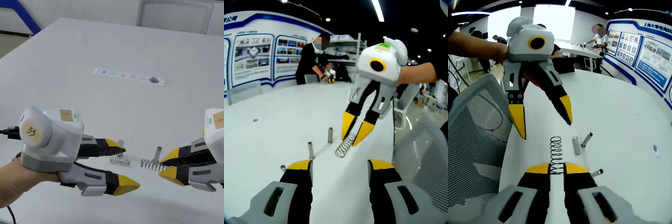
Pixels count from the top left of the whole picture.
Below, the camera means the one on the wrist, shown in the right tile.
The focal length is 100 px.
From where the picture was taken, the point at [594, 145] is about 27.3 cm away.
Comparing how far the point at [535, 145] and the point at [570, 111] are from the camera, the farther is the point at [535, 145].
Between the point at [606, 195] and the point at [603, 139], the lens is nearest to the point at [606, 195].
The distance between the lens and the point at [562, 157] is 23.5 cm.
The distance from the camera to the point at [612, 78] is 76.5 cm.
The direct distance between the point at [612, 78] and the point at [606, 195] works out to 91.6 cm.
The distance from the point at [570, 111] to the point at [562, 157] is 13.7 cm.
